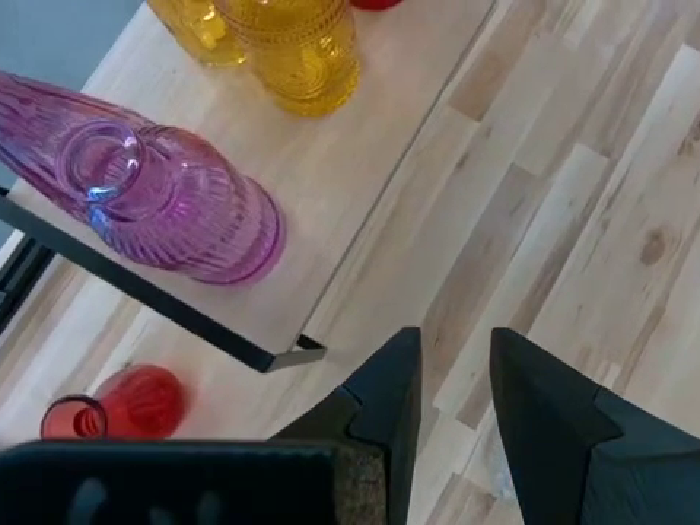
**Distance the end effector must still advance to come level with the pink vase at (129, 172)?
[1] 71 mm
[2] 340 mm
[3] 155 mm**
[1]

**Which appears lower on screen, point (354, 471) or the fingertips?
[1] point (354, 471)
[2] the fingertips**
[1]

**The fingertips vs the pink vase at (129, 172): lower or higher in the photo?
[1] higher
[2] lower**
[2]

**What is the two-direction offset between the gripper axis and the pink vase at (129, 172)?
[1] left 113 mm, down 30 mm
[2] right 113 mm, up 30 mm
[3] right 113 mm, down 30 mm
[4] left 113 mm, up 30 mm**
[4]

